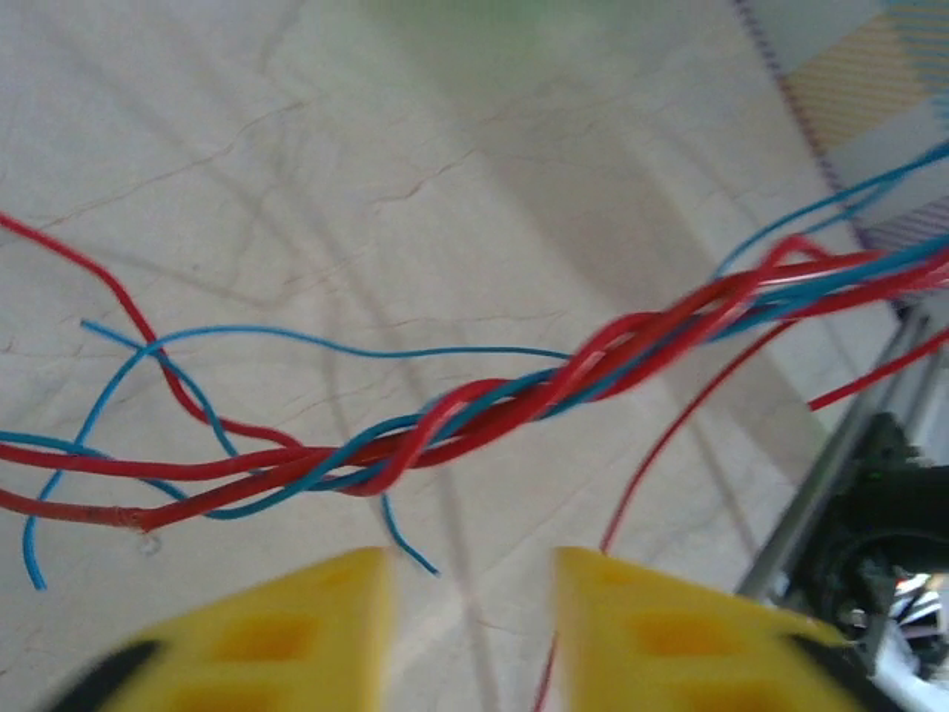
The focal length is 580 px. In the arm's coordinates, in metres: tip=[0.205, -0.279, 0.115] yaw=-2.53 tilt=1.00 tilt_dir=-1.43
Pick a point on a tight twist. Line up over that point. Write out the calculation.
Tight twist: at (549, 392)
Going straight down, the gripper lands at: (274, 589)
Gap right in the image ≈ -0.001 m
Gap up in the image ≈ 0.025 m
Image right, in the arm's axes = (cos(yaw), sin(yaw)) = (cos(-2.53), sin(-2.53)) = (-0.819, -0.574)
Image up, in the arm's axes = (-sin(yaw), cos(yaw)) = (0.574, -0.819)
Move = gap right × image right + gap up × image up = -0.001 × (-0.819, -0.574) + 0.025 × (0.574, -0.819) = (0.015, -0.020) m
Goal = tip + move = (0.205, -0.279) + (0.015, -0.020) = (0.220, -0.299) m
Length of the move = √(0.015² + (-0.020)²) = 0.025 m
Lined up before the move (within 0.02 m)? 0.025 ≥ 0.02, so no
